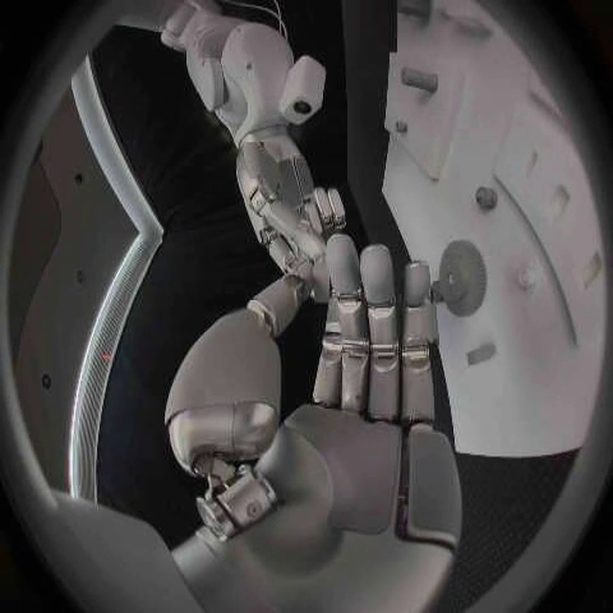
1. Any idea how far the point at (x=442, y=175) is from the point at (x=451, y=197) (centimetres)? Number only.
2.4
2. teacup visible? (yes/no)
no
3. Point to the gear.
(x=460, y=271)
